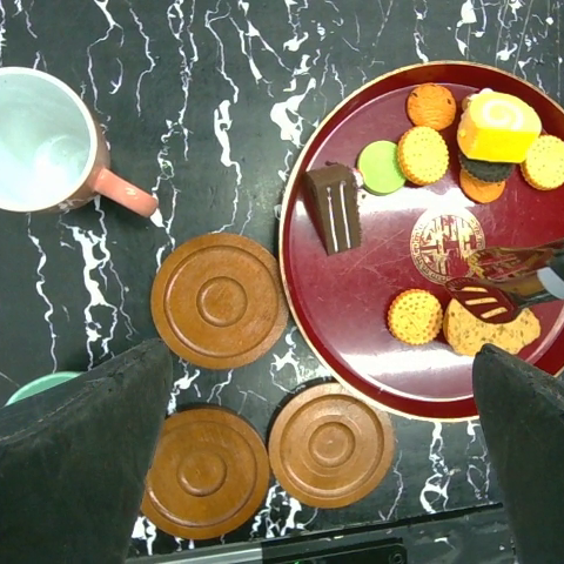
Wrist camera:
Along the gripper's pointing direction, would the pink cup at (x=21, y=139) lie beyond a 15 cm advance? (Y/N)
Y.
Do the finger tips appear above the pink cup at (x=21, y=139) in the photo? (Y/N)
N.
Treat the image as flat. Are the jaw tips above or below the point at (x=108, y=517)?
Above.
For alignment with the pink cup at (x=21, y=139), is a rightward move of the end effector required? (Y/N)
N.
